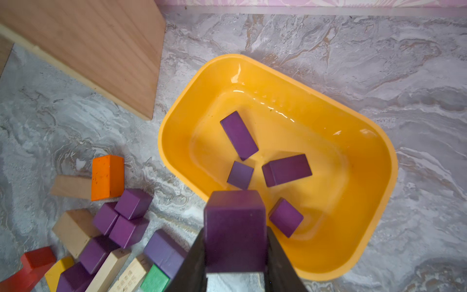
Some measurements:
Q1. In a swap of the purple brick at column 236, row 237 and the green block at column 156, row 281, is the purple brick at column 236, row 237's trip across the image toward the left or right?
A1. left

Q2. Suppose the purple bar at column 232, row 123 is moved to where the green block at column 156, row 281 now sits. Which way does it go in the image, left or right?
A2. left

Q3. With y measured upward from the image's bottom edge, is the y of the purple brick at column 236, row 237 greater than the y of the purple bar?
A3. no

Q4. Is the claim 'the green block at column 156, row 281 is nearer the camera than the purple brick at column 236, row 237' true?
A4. no

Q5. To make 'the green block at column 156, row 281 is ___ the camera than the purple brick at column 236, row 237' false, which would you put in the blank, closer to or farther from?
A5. closer to

